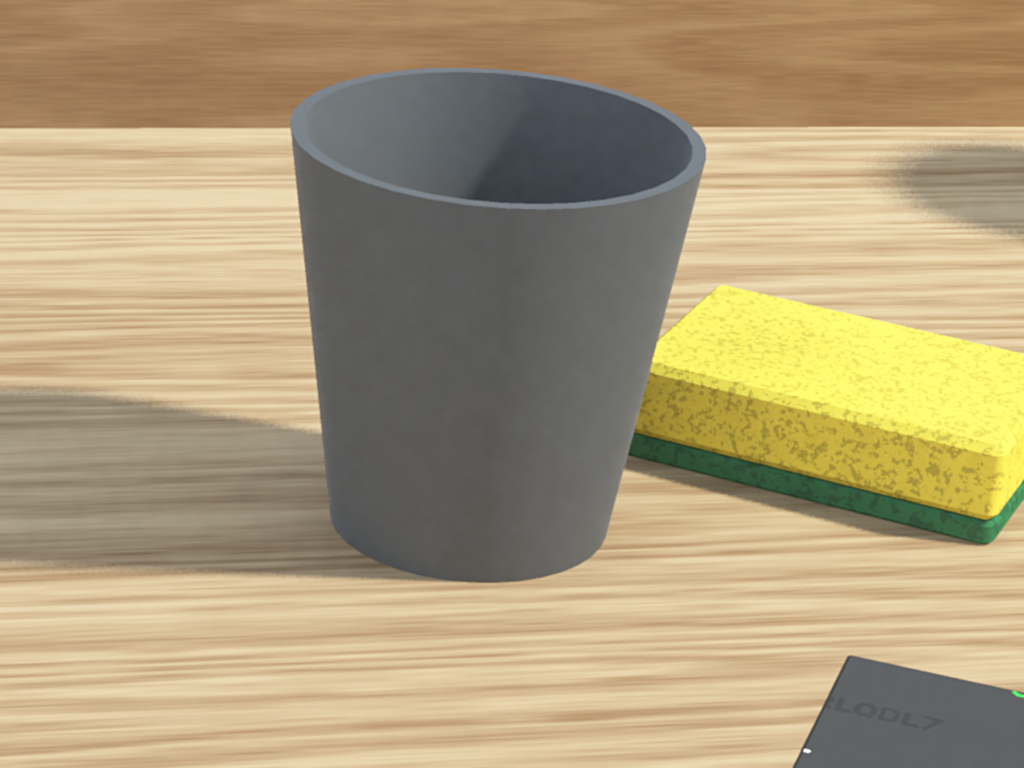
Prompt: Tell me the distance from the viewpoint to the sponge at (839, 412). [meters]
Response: 0.752 m

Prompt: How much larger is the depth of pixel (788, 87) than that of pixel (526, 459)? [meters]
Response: 0.604 m

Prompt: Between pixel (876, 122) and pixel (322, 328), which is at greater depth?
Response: pixel (876, 122)

